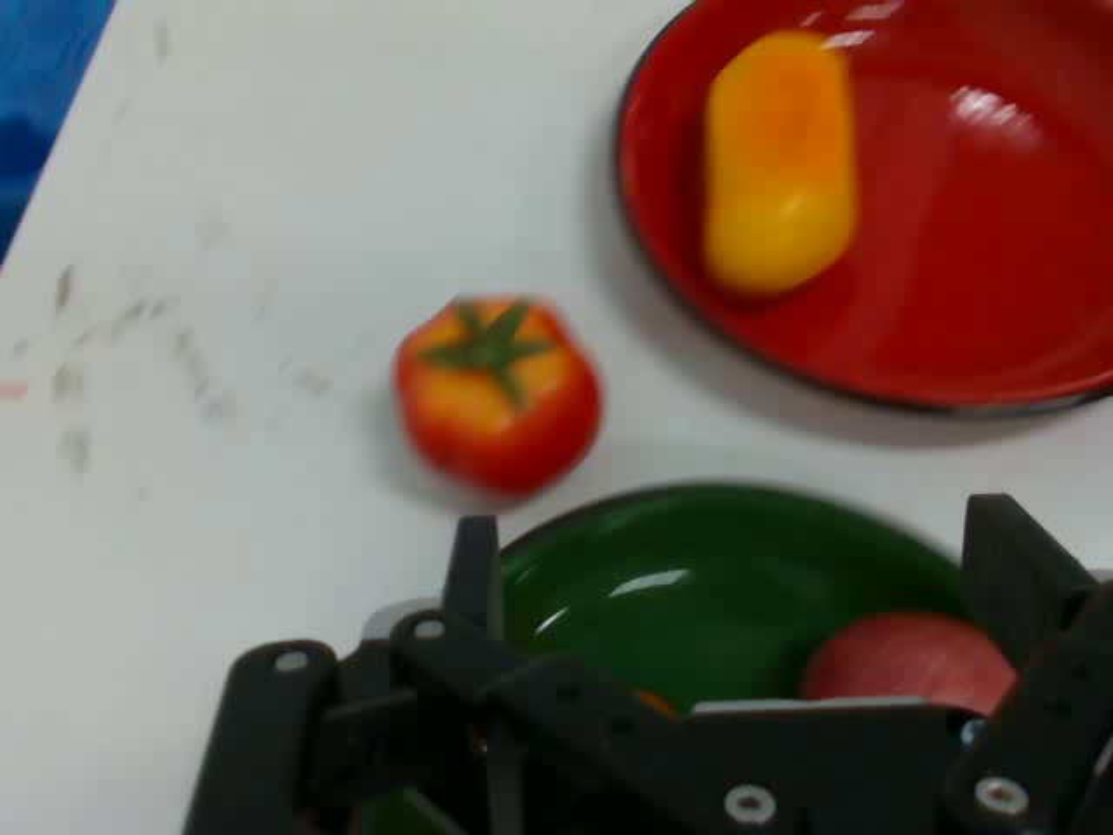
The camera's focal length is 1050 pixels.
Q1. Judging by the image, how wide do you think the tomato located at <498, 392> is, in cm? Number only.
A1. 6.3

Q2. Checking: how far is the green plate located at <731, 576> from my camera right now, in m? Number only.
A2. 0.351

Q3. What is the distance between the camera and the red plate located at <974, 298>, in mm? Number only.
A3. 424

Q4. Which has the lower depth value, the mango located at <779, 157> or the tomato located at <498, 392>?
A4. tomato

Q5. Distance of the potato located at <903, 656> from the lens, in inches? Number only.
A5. 11.3

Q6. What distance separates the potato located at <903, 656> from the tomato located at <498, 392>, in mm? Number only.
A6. 144

